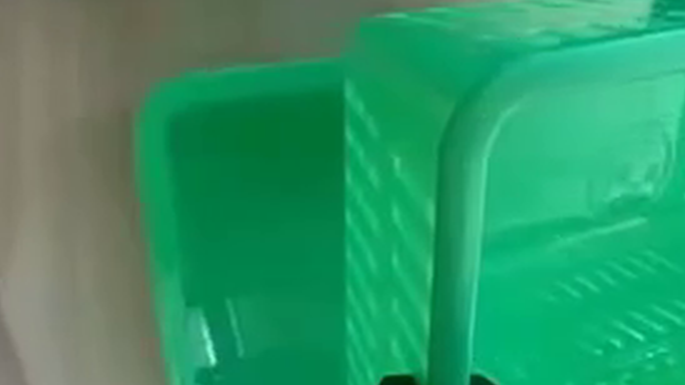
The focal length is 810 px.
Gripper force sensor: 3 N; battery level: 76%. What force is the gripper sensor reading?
3 N

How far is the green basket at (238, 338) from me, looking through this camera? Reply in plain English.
Estimated at 8.0 inches.

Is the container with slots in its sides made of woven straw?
No, the slotted container looks like it's made of smooth plastic.

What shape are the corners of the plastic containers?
Rounded

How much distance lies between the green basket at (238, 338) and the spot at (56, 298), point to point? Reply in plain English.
About 1.7 inches apart.

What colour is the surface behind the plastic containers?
Greyish brown

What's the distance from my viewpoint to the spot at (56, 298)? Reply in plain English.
Around 7.7 inches.

